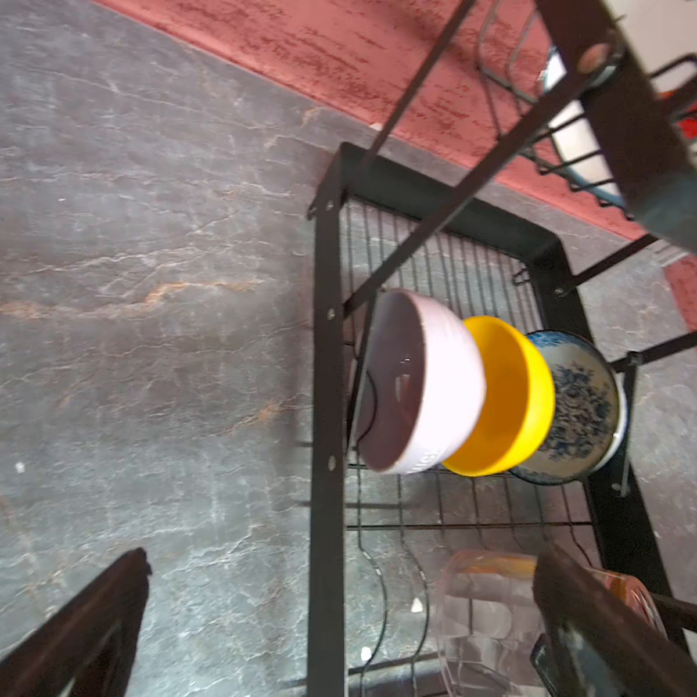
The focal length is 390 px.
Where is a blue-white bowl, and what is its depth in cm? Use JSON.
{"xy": [579, 446], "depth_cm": 31.7}
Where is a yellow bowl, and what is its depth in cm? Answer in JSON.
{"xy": [517, 412], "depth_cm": 25.0}
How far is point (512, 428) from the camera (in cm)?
25.1
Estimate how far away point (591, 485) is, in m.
0.36
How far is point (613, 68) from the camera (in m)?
0.12
